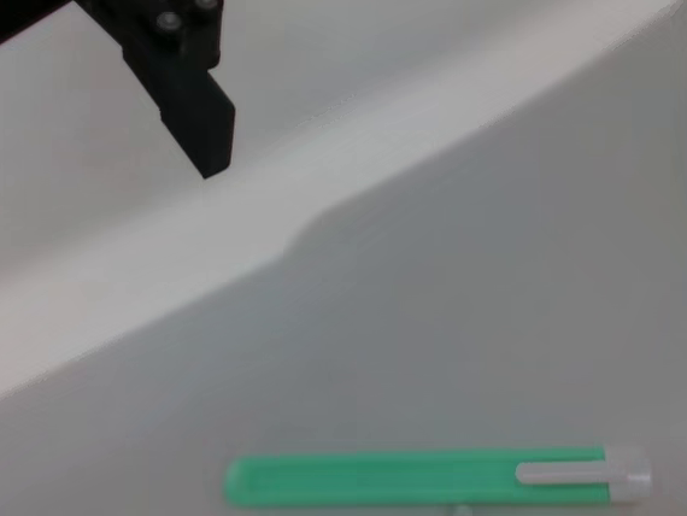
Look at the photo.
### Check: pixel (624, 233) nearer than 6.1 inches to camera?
No.

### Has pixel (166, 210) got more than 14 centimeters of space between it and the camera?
Yes.

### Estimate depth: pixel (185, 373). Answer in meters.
Approximately 0.26 meters.

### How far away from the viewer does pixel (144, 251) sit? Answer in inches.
It's roughly 11 inches from the lens.

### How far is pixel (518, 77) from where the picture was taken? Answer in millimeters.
275 millimeters, roughly.

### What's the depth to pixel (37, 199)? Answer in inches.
Roughly 12 inches from the viewpoint.

